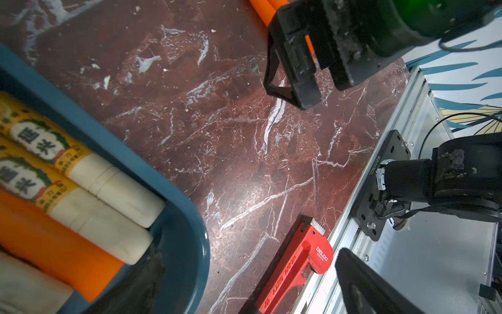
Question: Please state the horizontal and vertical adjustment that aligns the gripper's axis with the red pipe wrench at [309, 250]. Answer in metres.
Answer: right: 0.073 metres; down: 0.105 metres

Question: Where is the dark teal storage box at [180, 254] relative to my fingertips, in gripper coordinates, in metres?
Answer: left: 0.053 metres; down: 0.035 metres; forward: 0.025 metres

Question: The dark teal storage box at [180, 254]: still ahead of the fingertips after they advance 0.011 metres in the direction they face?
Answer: yes

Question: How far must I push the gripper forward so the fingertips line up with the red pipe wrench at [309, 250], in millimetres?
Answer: around 81 millimetres

